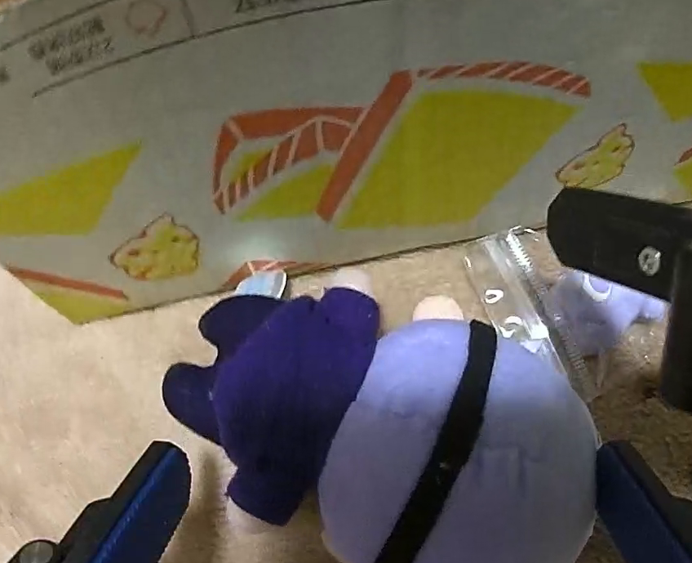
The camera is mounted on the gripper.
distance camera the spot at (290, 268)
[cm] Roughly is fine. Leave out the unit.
15

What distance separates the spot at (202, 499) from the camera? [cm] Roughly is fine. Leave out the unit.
13

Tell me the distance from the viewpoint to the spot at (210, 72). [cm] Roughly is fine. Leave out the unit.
9

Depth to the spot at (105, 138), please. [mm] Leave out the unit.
93

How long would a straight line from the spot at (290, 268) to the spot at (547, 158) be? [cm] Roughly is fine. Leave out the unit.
8

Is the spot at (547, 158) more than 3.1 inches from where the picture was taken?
Yes.

